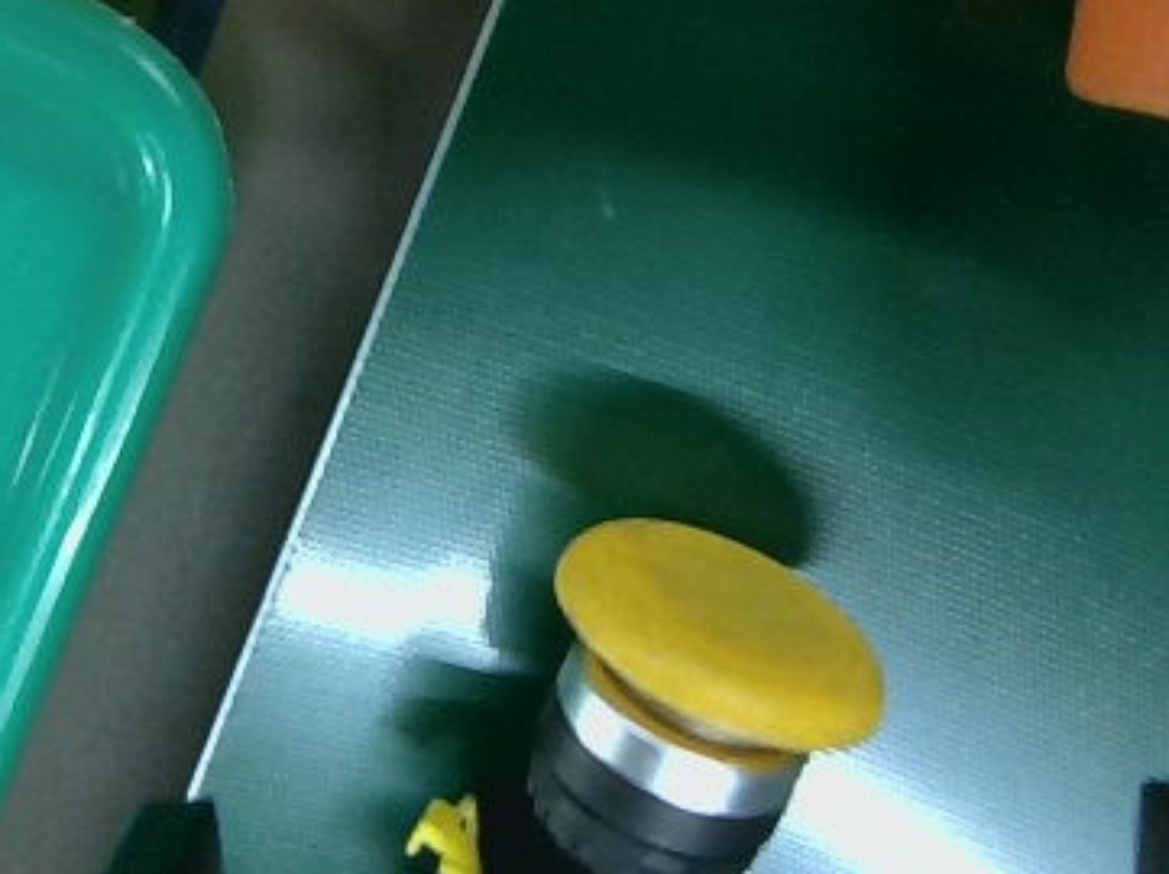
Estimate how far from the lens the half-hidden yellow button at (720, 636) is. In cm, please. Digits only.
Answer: 16.1
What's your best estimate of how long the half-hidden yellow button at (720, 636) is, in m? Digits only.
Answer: 0.039
